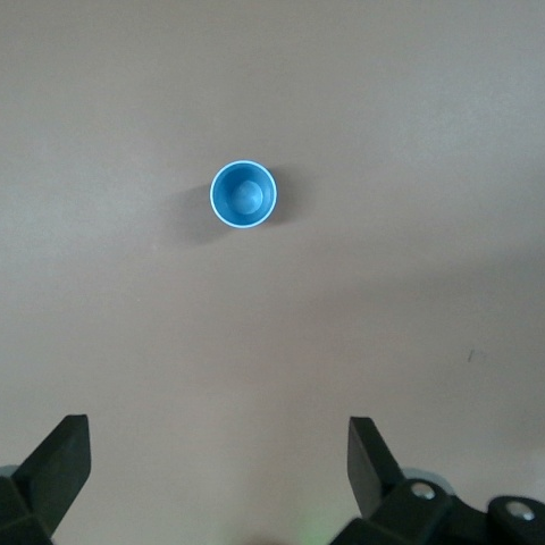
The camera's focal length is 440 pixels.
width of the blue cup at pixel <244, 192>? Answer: 8.2 cm
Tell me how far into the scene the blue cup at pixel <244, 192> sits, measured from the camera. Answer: 58.6 cm
